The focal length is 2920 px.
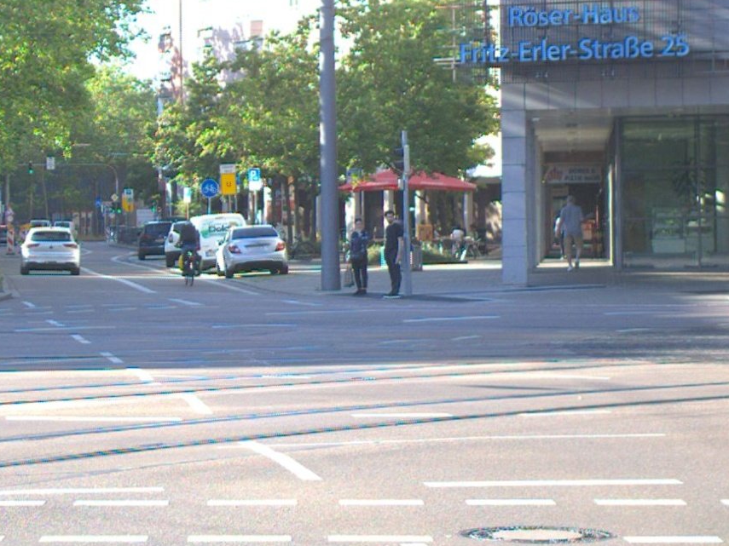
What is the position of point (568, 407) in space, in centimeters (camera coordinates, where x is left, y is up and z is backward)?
(-168, -111, -2430)

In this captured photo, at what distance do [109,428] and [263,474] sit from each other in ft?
14.7

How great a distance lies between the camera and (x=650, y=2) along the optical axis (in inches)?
2524

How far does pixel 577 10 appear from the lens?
207 ft

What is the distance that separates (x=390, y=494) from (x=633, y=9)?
46.8 metres

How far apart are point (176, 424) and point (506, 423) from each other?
2546 mm

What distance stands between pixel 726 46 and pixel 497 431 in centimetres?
4309

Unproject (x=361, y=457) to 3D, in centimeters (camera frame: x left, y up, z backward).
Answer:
(2, -120, -1903)

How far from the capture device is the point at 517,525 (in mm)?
15109

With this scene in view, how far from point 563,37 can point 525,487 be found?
158 ft

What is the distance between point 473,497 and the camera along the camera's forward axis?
16609 millimetres

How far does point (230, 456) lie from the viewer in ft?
64.1

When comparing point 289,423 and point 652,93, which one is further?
point 652,93

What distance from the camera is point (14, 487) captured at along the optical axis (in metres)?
17.3

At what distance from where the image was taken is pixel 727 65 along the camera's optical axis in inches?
2499

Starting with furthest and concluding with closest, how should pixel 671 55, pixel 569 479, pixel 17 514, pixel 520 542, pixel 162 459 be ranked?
pixel 671 55
pixel 162 459
pixel 569 479
pixel 17 514
pixel 520 542

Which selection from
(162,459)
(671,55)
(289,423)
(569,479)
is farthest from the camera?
(671,55)

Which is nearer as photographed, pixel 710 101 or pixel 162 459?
pixel 162 459

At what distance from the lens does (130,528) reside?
49.0ft

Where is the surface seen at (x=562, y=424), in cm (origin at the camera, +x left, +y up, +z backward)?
(-149, -114, -2217)

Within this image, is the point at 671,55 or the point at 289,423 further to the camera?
the point at 671,55

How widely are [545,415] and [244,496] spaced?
7132mm

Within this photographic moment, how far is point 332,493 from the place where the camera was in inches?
661
